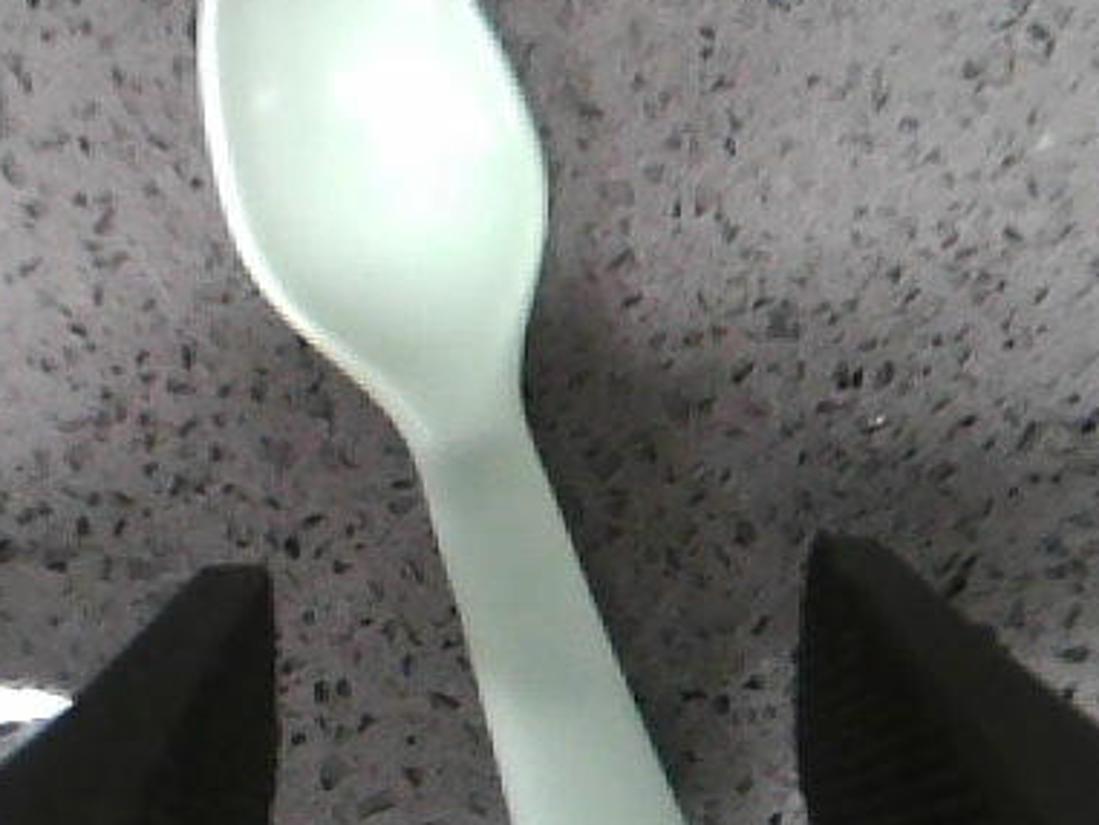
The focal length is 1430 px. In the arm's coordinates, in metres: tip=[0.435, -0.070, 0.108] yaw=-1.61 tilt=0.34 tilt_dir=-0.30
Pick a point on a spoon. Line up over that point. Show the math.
Spoon: pixel (370, 131)
Where the gripper would land: (503, 563)
Error right in the picture ≈ -0.015 m
Error up in the picture ≈ 0.044 m
Picture right, in the arm's axes = (cos(yaw), sin(yaw)) = (cos(-1.61), sin(-1.61)) = (-0.039, -0.999)
Picture up, in the arm's axes = (-sin(yaw), cos(yaw)) = (0.999, -0.039)
Move = error right · picture right + error up · picture up = -0.015 · (-0.039, -0.999) + 0.044 · (0.999, -0.039) = (0.045, 0.013) m
Target = tip + move = (0.435, -0.070) + (0.045, 0.013) = (0.480, -0.057) m
Distance to move = √(0.045² + 0.013²) = 0.047 m
Already lined up (within 0.02 m)? 0.047 ≥ 0.02, so no
